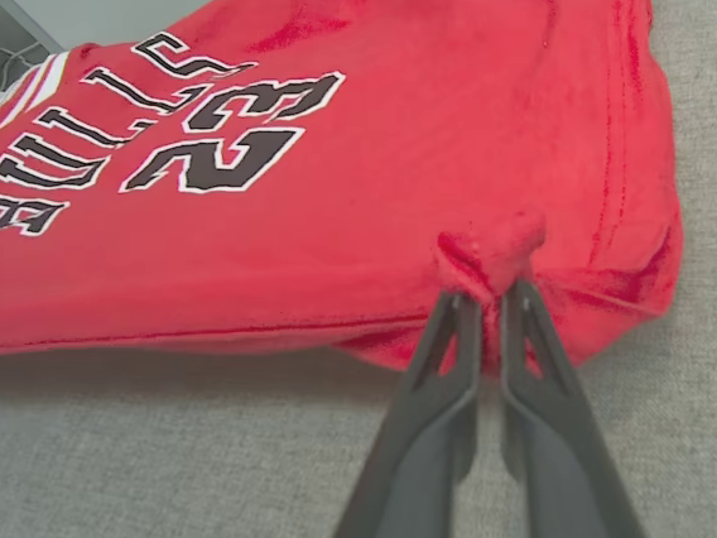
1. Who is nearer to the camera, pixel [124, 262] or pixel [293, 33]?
pixel [124, 262]
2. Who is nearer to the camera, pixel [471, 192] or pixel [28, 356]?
pixel [471, 192]
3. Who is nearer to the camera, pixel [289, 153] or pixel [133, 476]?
pixel [133, 476]
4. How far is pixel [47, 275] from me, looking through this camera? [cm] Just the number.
22.6
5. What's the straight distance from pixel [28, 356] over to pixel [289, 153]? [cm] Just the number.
12.5
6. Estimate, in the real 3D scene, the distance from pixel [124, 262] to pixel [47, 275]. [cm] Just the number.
2.9
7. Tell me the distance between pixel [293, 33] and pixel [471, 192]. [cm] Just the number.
20.0
